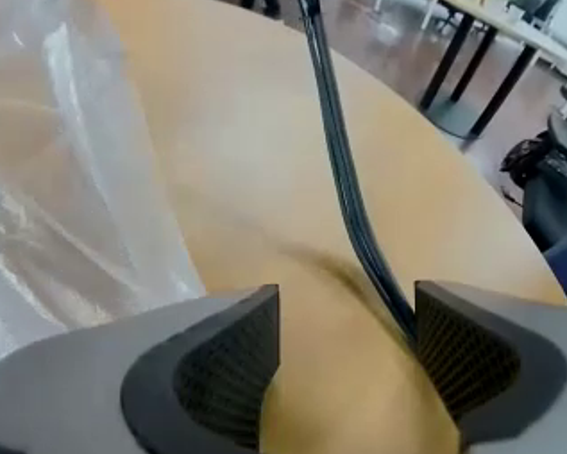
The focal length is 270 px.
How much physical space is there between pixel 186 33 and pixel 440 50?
2940 millimetres

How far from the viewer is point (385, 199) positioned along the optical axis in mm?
155

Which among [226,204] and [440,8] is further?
[440,8]

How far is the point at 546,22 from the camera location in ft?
6.982

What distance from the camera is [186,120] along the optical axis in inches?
6.63

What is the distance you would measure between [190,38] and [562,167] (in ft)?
3.578

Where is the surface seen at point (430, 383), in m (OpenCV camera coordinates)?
(0.060, 0.074, 0.108)

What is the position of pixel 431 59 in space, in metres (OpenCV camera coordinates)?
(1.351, -1.515, 1.907)

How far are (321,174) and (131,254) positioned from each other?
0.108 metres

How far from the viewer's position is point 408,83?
1.653 meters

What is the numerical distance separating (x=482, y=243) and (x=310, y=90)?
174 mm

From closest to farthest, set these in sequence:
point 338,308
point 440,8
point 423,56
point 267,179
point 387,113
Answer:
point 338,308, point 267,179, point 387,113, point 423,56, point 440,8

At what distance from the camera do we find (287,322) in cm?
11.8

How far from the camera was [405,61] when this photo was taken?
71.36 inches

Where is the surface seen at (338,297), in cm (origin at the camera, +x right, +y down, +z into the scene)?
(2.4, 3.3, 12.5)

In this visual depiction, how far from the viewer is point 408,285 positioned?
0.425 ft

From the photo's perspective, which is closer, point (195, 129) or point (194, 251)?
point (194, 251)

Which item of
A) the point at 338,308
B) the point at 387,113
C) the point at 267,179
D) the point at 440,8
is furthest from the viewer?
the point at 440,8

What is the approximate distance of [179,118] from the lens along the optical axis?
0.552 feet

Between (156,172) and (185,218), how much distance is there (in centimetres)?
3.4

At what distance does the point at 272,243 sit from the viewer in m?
0.135

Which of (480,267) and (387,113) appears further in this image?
(387,113)

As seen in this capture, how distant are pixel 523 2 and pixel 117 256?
548.1cm
